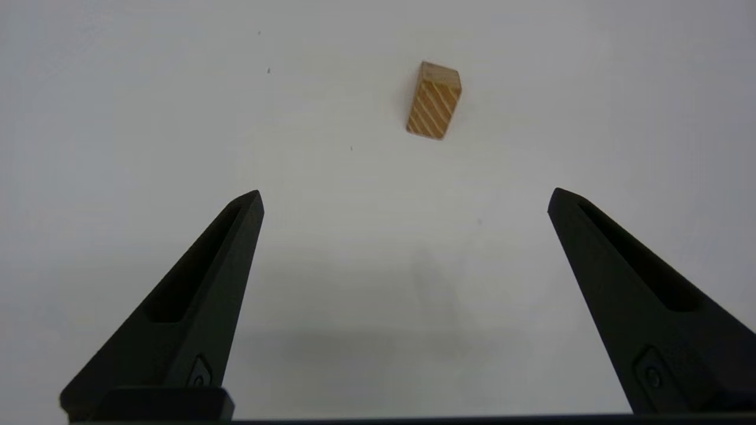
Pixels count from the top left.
**Question:** how long the wood block near [439, 84] is (cm)? Roughly is fine. Say it as you would aloud.
**Answer:** four centimetres

**Question:** Say the depth of the wood block near [439, 84]. (Unit: cm) Roughly is fine. Say it as you would aloud.
**Answer:** twenty-two centimetres

**Question:** In this image, is the wood block near [439, 84] narrower than 6 centimetres?
**Answer:** yep

